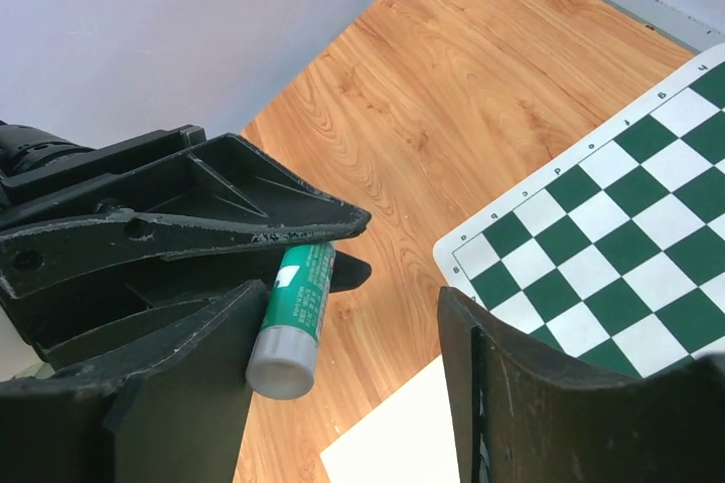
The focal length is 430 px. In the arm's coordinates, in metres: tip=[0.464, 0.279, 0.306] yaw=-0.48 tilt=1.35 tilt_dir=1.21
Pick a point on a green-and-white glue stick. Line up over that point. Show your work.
Green-and-white glue stick: pixel (282, 364)
Where the gripper would land: (521, 380)
Offset right in the image ≈ -0.009 m
Offset up in the image ≈ -0.027 m (measured parallel to the ground, though from here the point appears above the landing spot)
Image right, in the arm's axes = (cos(yaw), sin(yaw)) = (cos(-0.48), sin(-0.48)) = (0.887, -0.462)
Image up, in the arm's axes = (-sin(yaw), cos(yaw)) = (0.462, 0.887)
Move = offset right × image right + offset up × image up = -0.009 × (0.887, -0.462) + (-0.027) × (0.462, 0.887) = (-0.020, -0.020) m
Goal = tip + move = (0.464, 0.279) + (-0.020, -0.020) = (0.444, 0.259) m
Length of the move = √((-0.020)² + (-0.020)²) = 0.028 m
Lined up before the move (within 0.02 m)? 0.028 ≥ 0.02, so no
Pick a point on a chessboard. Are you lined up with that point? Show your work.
Chessboard: pixel (628, 257)
Where the gripper would land: (521, 380)
Offset right in the image ≈ 0.104 m
Offset up in the image ≈ 0.093 m
Image right, in the arm's axes = (cos(yaw), sin(yaw)) = (cos(-0.48), sin(-0.48)) = (0.887, -0.462)
Image up, in the arm's axes = (-sin(yaw), cos(yaw)) = (0.462, 0.887)
Move = offset right × image right + offset up × image up = 0.104 × (0.887, -0.462) + 0.093 × (0.462, 0.887) = (0.135, 0.034) m
Goal = tip + move = (0.464, 0.279) + (0.135, 0.034) = (0.599, 0.313) m
Length of the move = √(0.135² + 0.034²) = 0.139 m
Lined up (within 0.02 m)? 0.139 ≥ 0.02, so no
